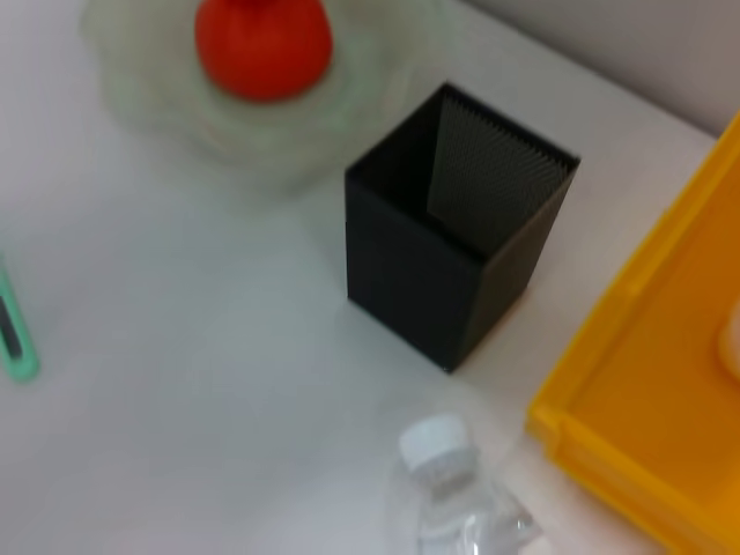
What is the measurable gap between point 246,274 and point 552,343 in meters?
0.171

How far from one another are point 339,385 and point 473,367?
7.0cm

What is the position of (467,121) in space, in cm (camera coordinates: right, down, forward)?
(4.1, -7.3, 32.3)

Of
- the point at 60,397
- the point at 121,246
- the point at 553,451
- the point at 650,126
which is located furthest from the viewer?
the point at 650,126

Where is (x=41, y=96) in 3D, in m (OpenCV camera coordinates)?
(-0.218, -0.118, 0.458)

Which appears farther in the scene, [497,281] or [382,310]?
[382,310]

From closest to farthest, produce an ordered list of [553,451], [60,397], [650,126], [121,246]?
1. [553,451]
2. [60,397]
3. [121,246]
4. [650,126]

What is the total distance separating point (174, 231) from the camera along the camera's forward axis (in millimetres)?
405

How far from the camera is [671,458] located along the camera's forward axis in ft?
1.120

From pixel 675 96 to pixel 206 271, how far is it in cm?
32.1

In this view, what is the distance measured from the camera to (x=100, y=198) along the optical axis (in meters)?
0.416

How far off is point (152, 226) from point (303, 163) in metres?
0.098

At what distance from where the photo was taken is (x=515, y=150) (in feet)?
1.041

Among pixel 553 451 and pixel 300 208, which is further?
pixel 300 208

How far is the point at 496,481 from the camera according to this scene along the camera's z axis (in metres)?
0.329

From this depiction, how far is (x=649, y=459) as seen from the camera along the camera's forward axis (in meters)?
0.341

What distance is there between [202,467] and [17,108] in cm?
27.5

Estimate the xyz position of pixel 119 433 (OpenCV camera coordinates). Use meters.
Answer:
(-0.125, 0.074, 0.342)

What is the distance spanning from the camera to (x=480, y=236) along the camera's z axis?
378mm

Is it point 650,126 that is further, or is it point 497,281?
point 650,126

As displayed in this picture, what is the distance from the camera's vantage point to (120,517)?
1.054 feet

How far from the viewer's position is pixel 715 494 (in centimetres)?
33.3

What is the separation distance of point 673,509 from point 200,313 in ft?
0.800
